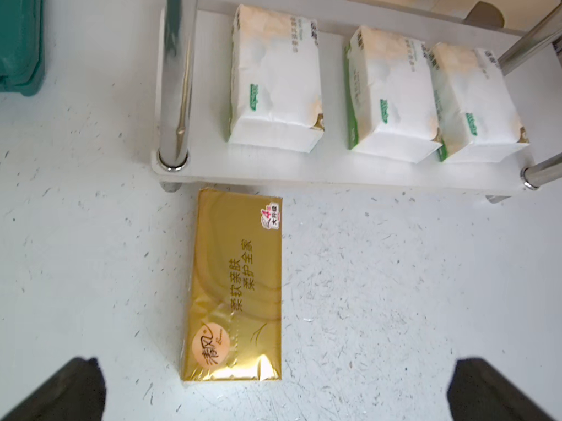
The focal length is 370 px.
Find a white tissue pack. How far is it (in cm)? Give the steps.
Position in the image: (277, 112)
Edges: (275, 147), (280, 13)
Size in the image = √((280 − 275)² + (147 − 13)²) = 134 px
Actual size ≈ 13.3 cm
Distance = focal length × actual size ÷ size in the image = 370 × 13.3 ÷ 134 = 36.7 cm
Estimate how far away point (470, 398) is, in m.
0.09
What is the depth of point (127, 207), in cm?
39.2
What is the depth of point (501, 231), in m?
0.53
